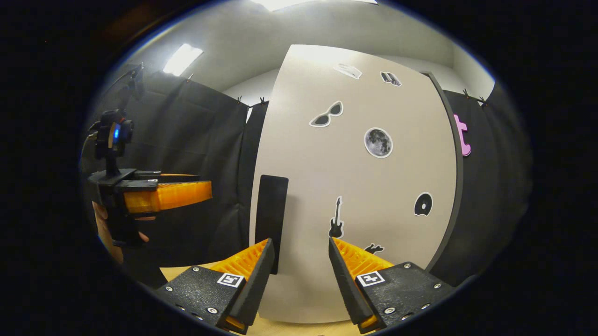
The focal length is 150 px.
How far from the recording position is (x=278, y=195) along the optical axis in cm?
16.3

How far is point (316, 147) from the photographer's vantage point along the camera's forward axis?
0.598ft

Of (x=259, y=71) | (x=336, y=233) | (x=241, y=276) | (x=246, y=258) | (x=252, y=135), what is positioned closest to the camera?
(x=241, y=276)

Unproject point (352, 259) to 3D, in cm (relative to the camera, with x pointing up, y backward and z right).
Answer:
(-7.8, -9.4, 4.0)

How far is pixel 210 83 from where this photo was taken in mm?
1673

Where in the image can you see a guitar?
(336,218)

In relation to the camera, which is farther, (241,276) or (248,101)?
(248,101)

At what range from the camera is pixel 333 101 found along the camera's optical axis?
18.9 centimetres

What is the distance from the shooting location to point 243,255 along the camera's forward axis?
0.098 m

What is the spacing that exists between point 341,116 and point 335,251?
17.8 centimetres

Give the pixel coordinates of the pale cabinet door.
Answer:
(373, 186)

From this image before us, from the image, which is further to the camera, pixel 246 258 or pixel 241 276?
pixel 246 258

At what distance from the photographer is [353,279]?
0.068 metres

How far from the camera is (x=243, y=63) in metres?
1.370

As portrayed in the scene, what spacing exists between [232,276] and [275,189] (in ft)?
0.371

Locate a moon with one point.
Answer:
(378, 142)

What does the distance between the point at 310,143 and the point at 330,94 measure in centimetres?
9.6

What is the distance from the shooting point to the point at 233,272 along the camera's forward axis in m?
0.075

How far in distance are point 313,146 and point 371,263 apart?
0.510 feet

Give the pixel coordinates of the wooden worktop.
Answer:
[182, 270]

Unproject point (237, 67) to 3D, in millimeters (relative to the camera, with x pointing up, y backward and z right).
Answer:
(1607, -1424, -862)
